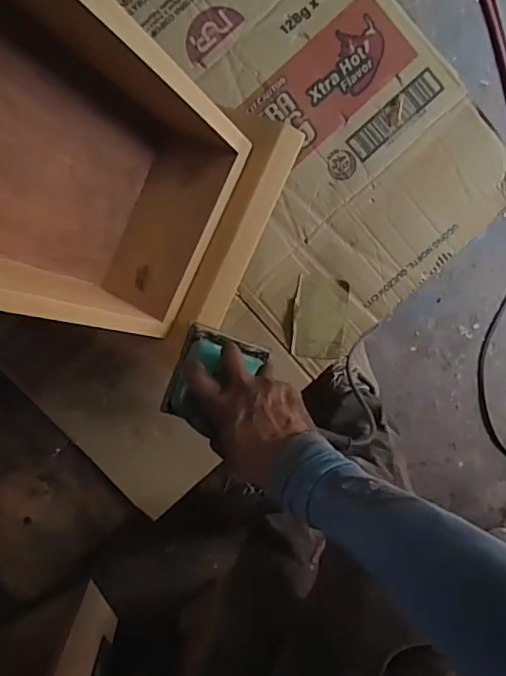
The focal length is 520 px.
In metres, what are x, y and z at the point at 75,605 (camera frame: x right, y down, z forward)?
(-0.380, 0.571, 1.118)

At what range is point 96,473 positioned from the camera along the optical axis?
0.779m

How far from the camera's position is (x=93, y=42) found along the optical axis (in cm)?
52.8

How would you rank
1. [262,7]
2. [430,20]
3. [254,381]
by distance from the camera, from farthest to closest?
1. [430,20]
2. [262,7]
3. [254,381]

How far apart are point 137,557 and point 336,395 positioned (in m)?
0.643

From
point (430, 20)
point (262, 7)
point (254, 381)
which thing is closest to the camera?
point (254, 381)

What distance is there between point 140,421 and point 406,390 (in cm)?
70.9

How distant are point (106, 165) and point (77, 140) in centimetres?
4.7

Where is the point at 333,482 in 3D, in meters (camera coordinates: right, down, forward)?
(0.064, 0.115, 0.418)

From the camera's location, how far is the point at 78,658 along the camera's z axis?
1.034m

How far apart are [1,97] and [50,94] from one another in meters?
0.054

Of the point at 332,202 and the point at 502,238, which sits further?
the point at 502,238

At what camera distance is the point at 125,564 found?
1.245 metres

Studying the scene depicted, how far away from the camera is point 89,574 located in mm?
1213

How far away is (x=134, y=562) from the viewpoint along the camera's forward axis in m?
1.251

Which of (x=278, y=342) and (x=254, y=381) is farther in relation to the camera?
(x=278, y=342)

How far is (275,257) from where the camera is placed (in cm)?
73.4

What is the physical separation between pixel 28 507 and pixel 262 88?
26.70 inches

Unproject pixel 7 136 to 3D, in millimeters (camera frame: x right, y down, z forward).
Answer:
(-231, -189, 492)

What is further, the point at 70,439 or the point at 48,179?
the point at 70,439

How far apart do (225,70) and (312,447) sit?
1.734 ft

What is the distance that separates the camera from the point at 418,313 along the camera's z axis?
122.5 cm

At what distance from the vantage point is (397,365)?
4.044 ft
